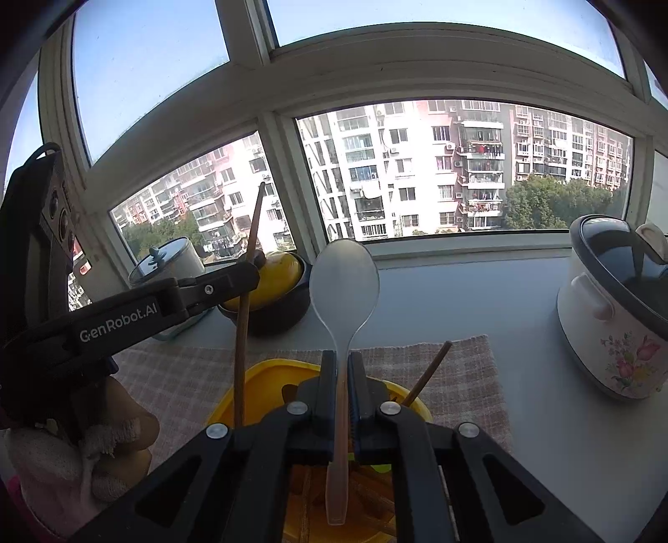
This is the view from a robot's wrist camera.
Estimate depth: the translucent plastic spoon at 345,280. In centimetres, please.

about 13.8 centimetres

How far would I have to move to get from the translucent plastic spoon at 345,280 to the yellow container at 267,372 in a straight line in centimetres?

about 10.4 centimetres

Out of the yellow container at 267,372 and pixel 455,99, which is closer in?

the yellow container at 267,372

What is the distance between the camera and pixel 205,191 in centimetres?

about 51.0 centimetres

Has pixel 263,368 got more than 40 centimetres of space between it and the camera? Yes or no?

no

